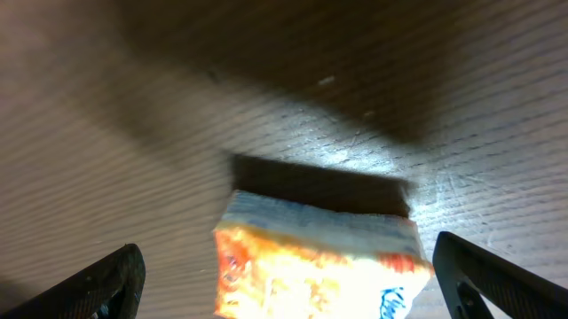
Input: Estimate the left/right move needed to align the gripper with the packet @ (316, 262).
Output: right by 11 mm
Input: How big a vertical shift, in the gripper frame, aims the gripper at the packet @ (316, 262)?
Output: up by 2 mm
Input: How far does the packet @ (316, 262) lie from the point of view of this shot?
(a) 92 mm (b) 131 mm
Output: a
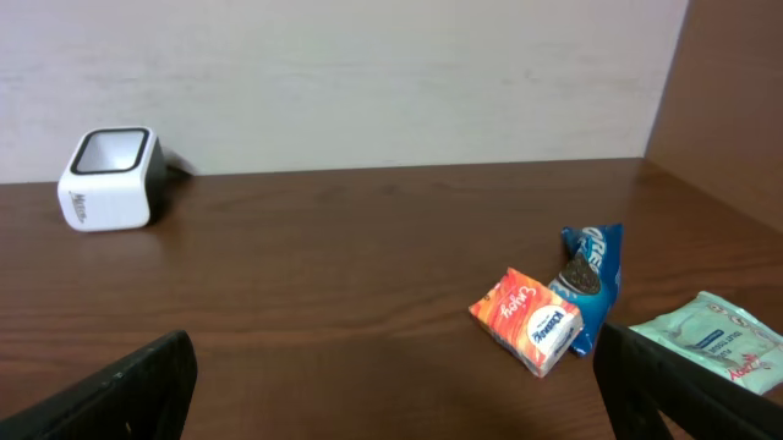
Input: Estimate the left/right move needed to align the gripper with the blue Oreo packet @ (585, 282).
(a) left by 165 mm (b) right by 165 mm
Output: b
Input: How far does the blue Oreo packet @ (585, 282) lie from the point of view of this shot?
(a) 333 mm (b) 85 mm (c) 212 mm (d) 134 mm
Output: a
